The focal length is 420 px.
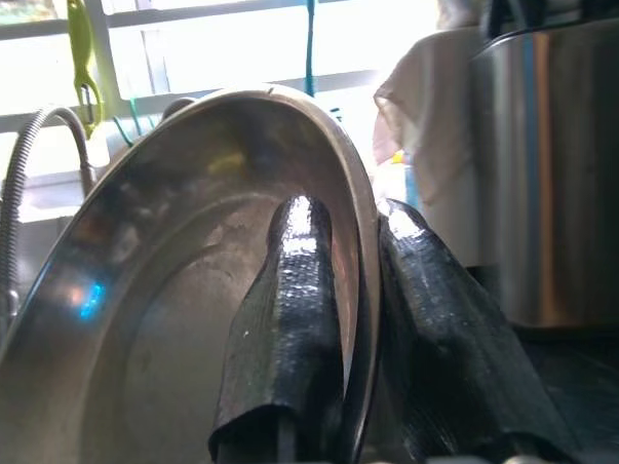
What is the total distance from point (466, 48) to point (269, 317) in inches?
15.32

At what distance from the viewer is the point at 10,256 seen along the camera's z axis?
0.308 metres

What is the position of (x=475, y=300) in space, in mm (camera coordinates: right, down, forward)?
(25, 10, 64)

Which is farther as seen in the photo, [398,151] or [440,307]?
[398,151]

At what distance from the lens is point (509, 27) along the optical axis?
33.7cm

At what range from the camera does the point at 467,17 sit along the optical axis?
1.216 feet

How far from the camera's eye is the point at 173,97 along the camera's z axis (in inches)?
20.96

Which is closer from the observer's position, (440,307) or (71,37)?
(440,307)

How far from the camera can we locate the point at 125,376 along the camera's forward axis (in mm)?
180

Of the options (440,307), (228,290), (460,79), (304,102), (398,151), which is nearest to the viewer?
(440,307)

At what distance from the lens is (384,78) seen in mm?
417

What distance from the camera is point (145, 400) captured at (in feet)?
0.558

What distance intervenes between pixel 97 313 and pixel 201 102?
0.109 meters

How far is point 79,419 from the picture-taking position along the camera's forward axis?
6.86 inches

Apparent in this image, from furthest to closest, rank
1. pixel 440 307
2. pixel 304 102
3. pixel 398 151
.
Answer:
1. pixel 398 151
2. pixel 304 102
3. pixel 440 307

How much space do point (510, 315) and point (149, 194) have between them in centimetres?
29.0

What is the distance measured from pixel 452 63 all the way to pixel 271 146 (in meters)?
0.298

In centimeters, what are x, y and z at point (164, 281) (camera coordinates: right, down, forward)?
(-6.6, 2.3, 18.8)

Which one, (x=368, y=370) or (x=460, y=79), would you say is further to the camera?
(x=460, y=79)

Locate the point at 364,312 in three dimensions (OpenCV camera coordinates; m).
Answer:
(0.010, 0.014, 0.072)

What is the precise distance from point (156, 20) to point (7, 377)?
0.500 metres

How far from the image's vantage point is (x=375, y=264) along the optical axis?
7.6 centimetres

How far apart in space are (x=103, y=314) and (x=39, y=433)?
5.2cm
